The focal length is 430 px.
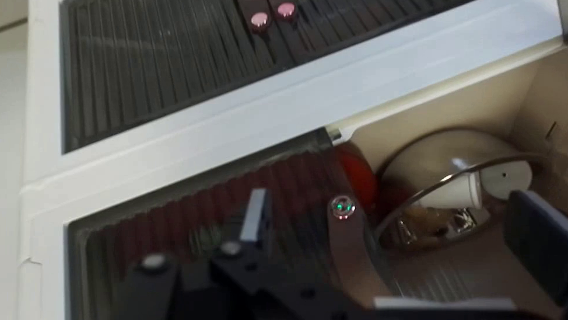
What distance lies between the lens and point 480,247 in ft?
1.602

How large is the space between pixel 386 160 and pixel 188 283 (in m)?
0.365

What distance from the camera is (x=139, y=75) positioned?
1.254ft

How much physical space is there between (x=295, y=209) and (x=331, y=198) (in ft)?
0.081

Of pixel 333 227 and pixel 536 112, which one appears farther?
pixel 536 112

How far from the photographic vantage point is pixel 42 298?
28.5 cm

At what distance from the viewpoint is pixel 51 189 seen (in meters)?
0.334

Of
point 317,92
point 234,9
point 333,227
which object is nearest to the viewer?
point 333,227

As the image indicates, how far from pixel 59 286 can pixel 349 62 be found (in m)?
0.255

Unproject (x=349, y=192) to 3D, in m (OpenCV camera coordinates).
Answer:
(0.043, 0.022, 0.279)

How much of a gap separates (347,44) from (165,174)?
17.3 cm

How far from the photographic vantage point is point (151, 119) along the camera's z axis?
13.80 inches

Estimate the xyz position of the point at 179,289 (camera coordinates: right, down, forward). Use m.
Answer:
(-0.025, 0.031, 0.103)

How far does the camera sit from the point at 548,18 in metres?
0.308

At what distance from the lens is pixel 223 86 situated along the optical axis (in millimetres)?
350

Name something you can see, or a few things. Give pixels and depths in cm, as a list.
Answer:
- glossy bowl [451,147]: 41.1 cm

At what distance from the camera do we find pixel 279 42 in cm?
35.8

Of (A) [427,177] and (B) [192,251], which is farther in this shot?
(A) [427,177]
